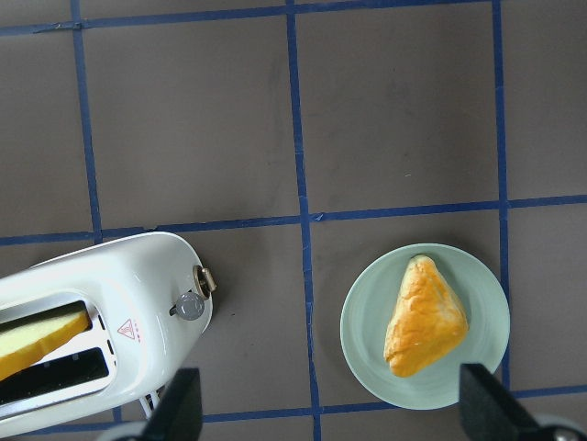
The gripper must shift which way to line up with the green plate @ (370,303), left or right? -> right
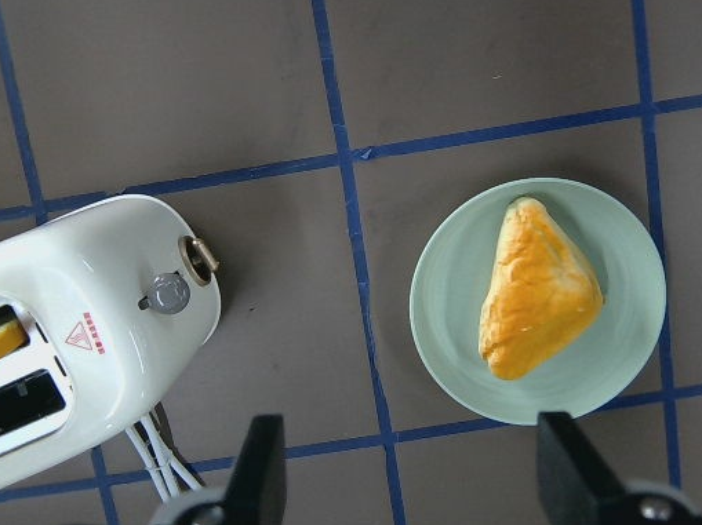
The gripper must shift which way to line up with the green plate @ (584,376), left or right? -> right
